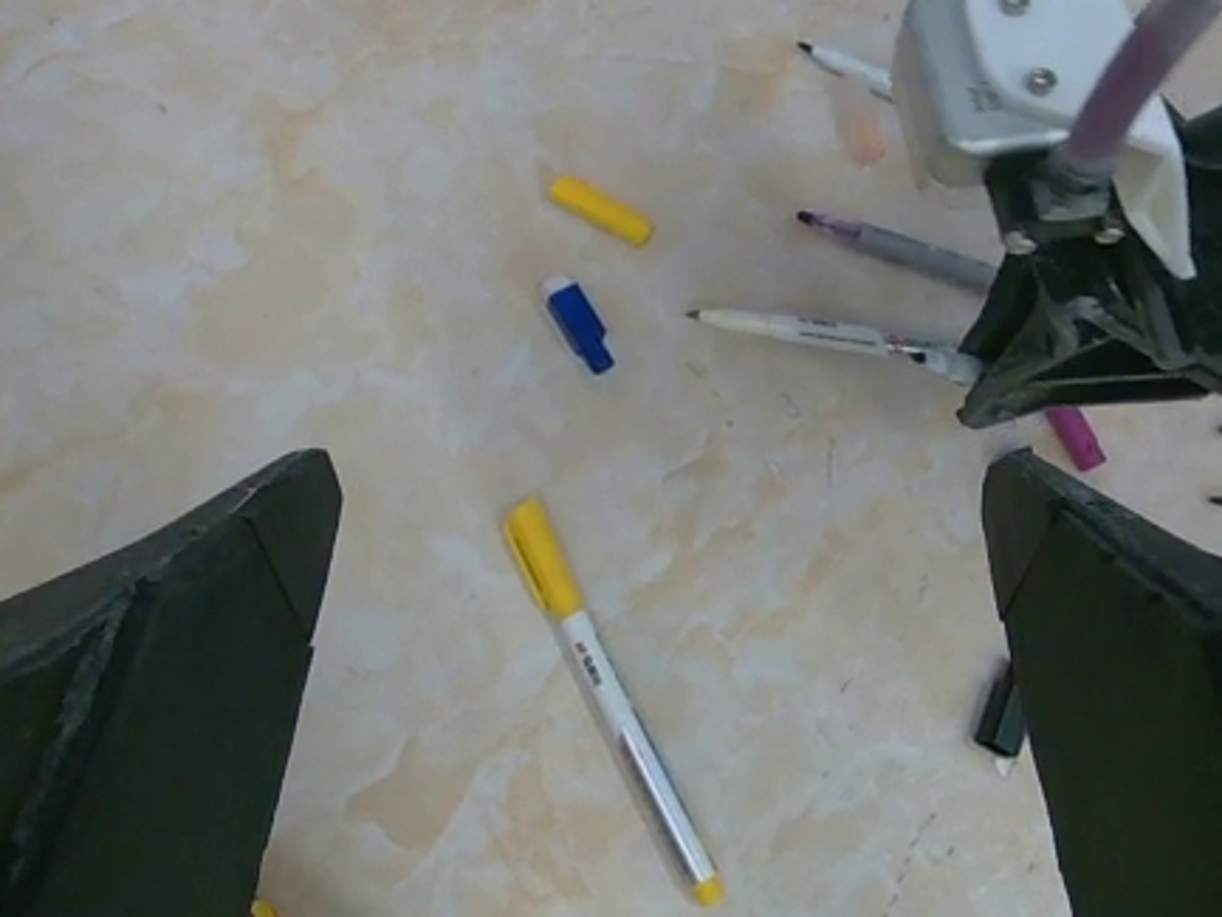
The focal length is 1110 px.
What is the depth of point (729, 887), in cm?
35.3
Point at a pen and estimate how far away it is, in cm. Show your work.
Pixel: (534, 540)
Edge pixels: (517, 508), (706, 905)
Apparent size = √((706 − 517)² + (905 − 508)²) = 440 px
True size ≈ 14.0 cm
Depth = focal length × true size ÷ apparent size = 1110 × 14.0 ÷ 440 = 35.3 cm
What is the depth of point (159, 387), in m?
0.381
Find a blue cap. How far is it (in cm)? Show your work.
Pixel: (571, 311)
Edge pixels: (556, 281), (605, 370)
Apparent size = √((605 − 556)² + (370 − 281)²) = 102 px
True size ≈ 3.7 cm
Depth = focal length × true size ÷ apparent size = 1110 × 3.7 ÷ 102 = 40.3 cm
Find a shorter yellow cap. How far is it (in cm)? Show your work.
Pixel: (571, 193)
Edge pixels: (555, 184), (651, 236)
Apparent size = √((651 − 555)² + (236 − 184)²) = 109 px
True size ≈ 4.3 cm
Depth = focal length × true size ÷ apparent size = 1110 × 4.3 ÷ 109 = 43.8 cm
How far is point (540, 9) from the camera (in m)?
0.467
